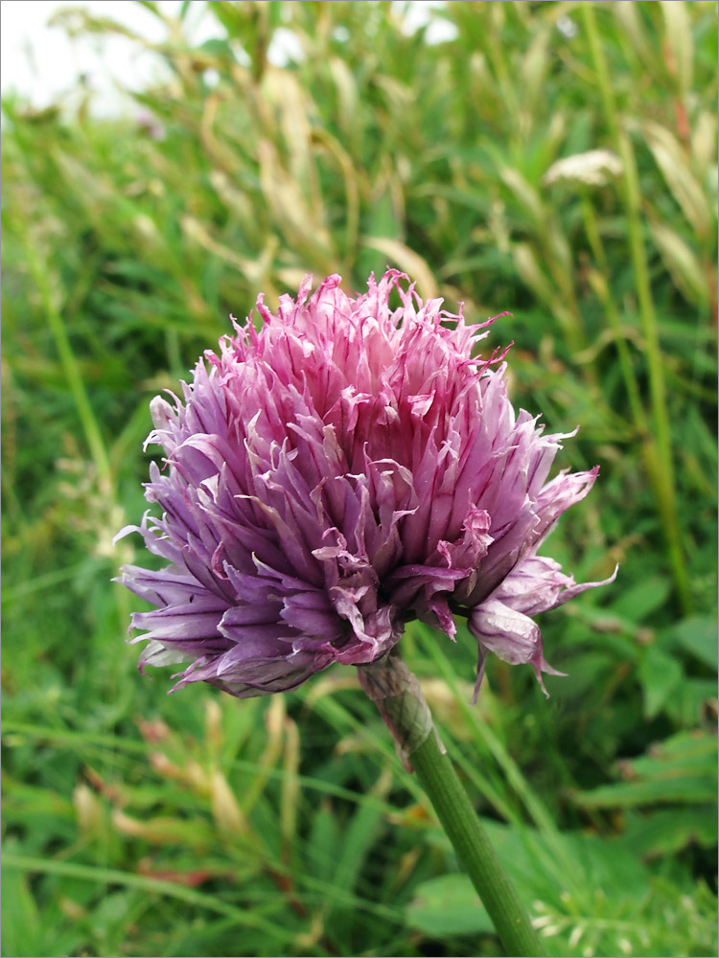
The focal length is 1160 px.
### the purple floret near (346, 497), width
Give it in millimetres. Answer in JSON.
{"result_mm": 34}

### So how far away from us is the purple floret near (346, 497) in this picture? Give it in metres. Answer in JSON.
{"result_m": 0.087}

